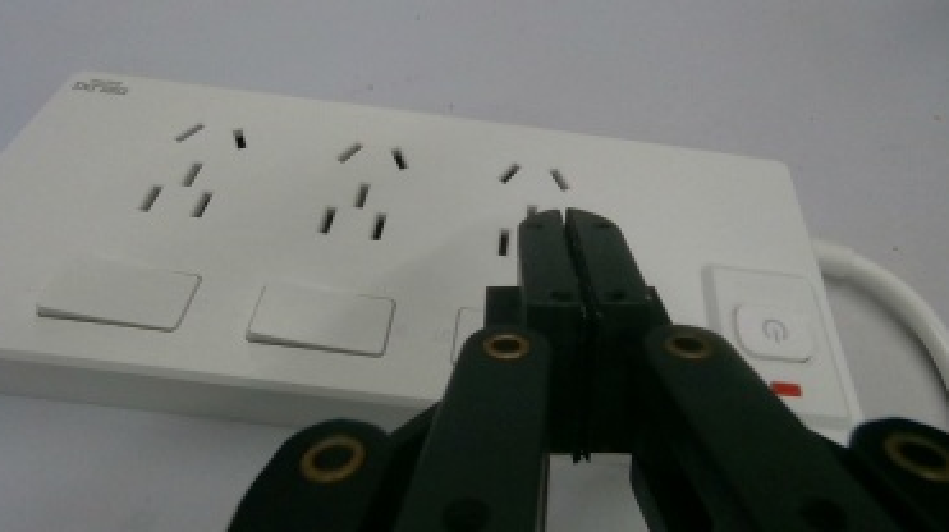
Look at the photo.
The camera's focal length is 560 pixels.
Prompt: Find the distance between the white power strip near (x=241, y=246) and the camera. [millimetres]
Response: 130

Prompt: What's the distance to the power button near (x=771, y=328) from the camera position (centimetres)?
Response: 13.0

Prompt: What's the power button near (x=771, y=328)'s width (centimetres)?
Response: 1.7

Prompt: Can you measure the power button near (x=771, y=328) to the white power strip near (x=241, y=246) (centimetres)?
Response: 12.6

